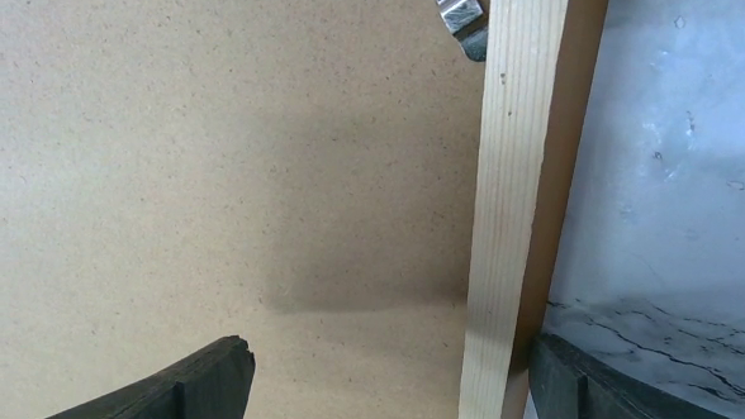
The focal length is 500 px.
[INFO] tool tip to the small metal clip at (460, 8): 91 millimetres.
